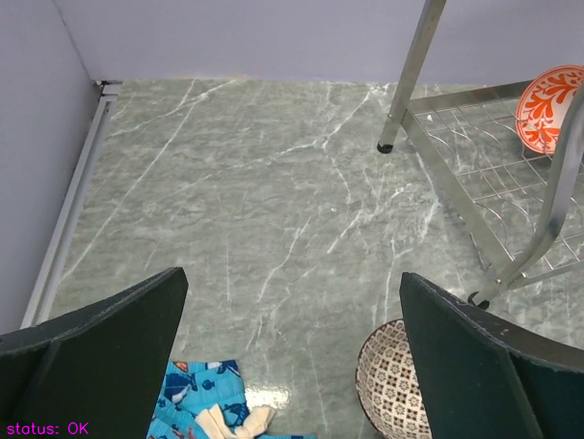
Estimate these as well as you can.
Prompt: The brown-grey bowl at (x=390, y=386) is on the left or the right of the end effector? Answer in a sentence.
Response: Compared with the jaws, the brown-grey bowl at (x=390, y=386) is off to the right.

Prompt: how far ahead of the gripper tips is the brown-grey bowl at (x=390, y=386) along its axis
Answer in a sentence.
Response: Only counting the approach direction, the brown-grey bowl at (x=390, y=386) is forward of the fingertip plane by 42 millimeters.

